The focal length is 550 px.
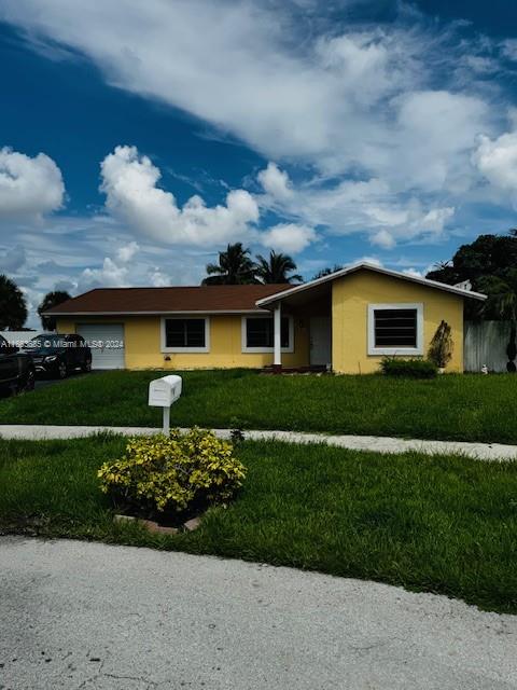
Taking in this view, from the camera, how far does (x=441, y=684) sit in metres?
2.60

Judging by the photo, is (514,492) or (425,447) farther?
(425,447)

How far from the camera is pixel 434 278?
40.5m

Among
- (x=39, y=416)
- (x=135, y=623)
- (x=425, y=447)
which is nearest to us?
(x=135, y=623)

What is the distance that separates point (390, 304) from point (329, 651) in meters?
14.2

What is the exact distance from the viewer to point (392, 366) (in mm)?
14711

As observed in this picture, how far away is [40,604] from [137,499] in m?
1.60

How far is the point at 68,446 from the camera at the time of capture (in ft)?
25.9

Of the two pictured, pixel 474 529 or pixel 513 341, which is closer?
pixel 474 529

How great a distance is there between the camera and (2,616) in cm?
325

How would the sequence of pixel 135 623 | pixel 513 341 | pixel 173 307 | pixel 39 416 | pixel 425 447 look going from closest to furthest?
pixel 135 623, pixel 425 447, pixel 39 416, pixel 513 341, pixel 173 307

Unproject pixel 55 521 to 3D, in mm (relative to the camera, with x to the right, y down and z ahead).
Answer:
(-1825, 1583, 4902)

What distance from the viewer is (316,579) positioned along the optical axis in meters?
3.74

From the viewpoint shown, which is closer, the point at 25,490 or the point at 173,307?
the point at 25,490

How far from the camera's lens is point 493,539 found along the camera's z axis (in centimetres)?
418

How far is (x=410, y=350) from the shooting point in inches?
637

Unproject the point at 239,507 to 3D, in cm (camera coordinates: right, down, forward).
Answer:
(-17, 150, 503)

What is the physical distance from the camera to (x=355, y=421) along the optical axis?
940 centimetres

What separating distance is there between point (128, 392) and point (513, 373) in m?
10.8

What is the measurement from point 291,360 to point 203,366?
134 inches

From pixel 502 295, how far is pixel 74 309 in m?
15.8

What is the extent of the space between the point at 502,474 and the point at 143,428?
5882 millimetres

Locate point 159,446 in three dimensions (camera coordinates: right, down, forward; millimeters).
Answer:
(-945, 976, 5230)
